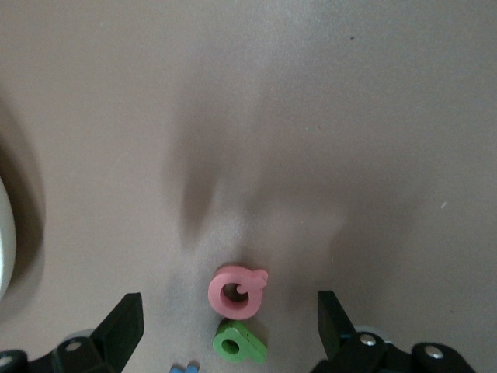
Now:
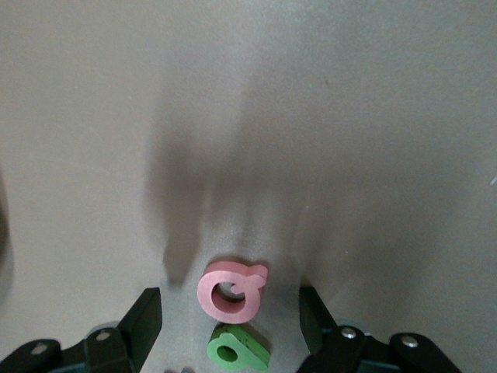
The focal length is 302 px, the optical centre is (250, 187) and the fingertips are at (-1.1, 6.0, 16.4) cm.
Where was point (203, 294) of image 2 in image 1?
[213, 294]
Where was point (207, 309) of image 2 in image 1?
[216, 307]
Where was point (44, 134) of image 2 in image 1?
[86, 156]
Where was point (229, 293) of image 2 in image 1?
[235, 292]
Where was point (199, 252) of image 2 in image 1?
[211, 257]
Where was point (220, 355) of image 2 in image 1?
[224, 348]
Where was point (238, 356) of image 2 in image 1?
[240, 348]
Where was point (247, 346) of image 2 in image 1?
[248, 340]
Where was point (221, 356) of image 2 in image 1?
[225, 349]
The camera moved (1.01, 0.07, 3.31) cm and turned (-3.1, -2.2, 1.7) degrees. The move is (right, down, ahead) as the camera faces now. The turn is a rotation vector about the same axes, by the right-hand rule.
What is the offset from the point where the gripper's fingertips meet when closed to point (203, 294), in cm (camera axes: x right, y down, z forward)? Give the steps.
Same point in image 1: (213, 294)
Lens distortion: small
Without the rotation = (213, 294) rotated by (3.1, 2.2, -1.7) degrees = (228, 276)
Shift in x = 228 - 203 = 25 px
Pixels from centre = 228 - 250 = -22 px
Depth = (focal length × move right - pixels from centre × move ahead) / shift = (302 × 1.01 - (-22) × 3.31) / 25 = (305.02 - (-72.82)) / 25 = 377.84 / 25 = 15.1 cm
Right of the camera = (x - centre x) × depth / focal length = (203 - 250) × 15.1 / 302 = -2.3 cm
Down from the camera = (y - centre y) × depth / focal length = (294 - 187) × 15.1 / 302 = 5.4 cm
From the fingertips = (right, down, depth) - fingertips = (-2.3, 5.4, 15.1) - (-1.1, 6.0, 16.4) = (-1.2, -0.6, -1.3) cm
Between the fingers? yes
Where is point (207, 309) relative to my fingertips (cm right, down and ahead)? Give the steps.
Same point in image 1: (216, 307)
Lens distortion: small
Without the rotation = (216, 307) rotated by (3.1, 2.2, -1.7) degrees = (231, 289)
Shift in x = 231 - 207 = 24 px
Pixels from centre = 231 - 250 = -19 px
Depth = (focal length × move right - pixels from centre × move ahead) / shift = (302 × 1.01 - (-19) × 3.31) / 24 = (305.02 - (-62.89)) / 24 = 367.91 / 24 = 15.3 cm
Right of the camera = (x - centre x) × depth / focal length = (207 - 250) × 15.3 / 302 = -2.2 cm
Down from the camera = (y - centre y) × depth / focal length = (309 - 187) × 15.3 / 302 = 6.2 cm
From the fingertips = (right, down, depth) - fingertips = (-2.2, 6.2, 15.3) - (-1.1, 6.0, 16.4) = (-1.1, 0.2, -1.1) cm
Between the fingers? yes
